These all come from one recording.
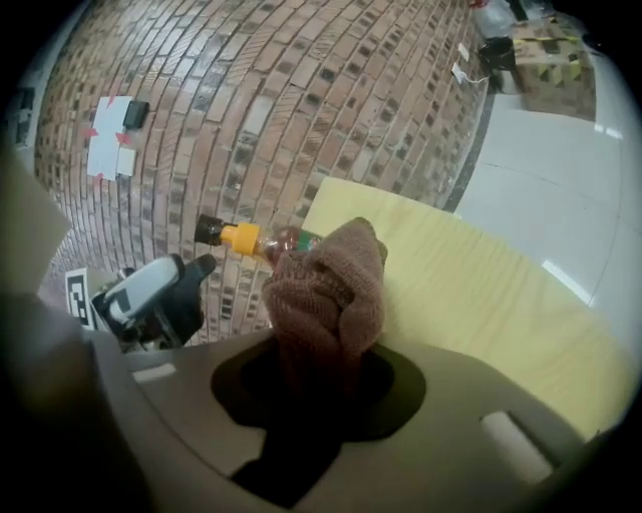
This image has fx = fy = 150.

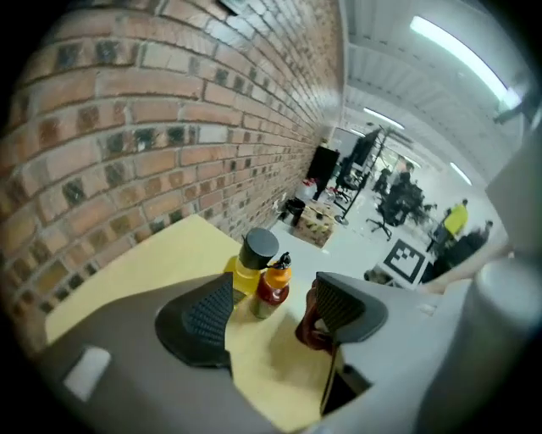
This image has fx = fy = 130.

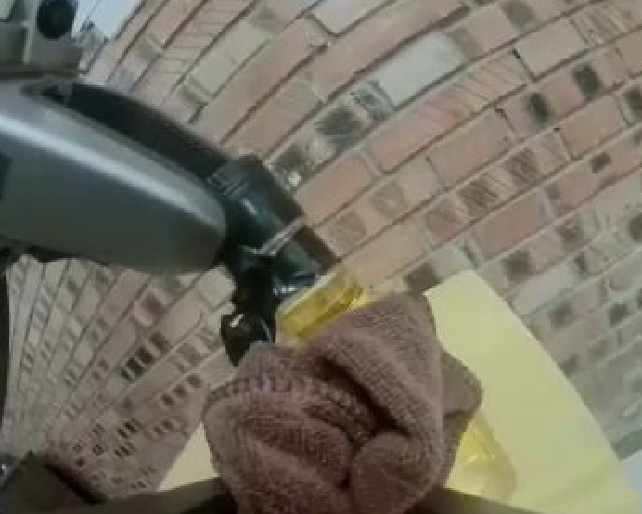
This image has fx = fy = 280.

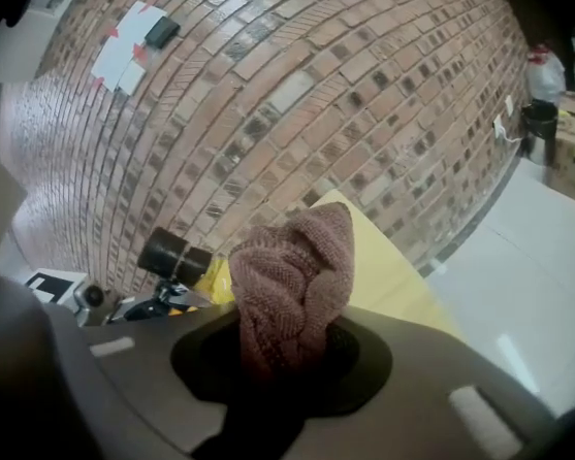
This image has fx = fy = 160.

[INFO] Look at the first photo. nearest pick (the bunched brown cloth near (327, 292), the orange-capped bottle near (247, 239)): The bunched brown cloth.
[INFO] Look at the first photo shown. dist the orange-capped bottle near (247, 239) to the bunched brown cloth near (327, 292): 12.8 cm.
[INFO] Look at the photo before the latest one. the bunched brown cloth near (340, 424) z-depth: 5.9 cm.
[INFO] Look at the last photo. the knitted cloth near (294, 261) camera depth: 7.5 cm.
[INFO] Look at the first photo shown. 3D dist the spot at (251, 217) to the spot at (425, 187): 74.6 cm.
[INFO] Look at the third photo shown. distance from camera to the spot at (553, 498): 8.7 cm.
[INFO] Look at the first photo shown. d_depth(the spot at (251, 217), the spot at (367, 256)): 40.6 cm.
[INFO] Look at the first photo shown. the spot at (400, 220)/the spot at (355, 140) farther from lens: The spot at (355, 140).
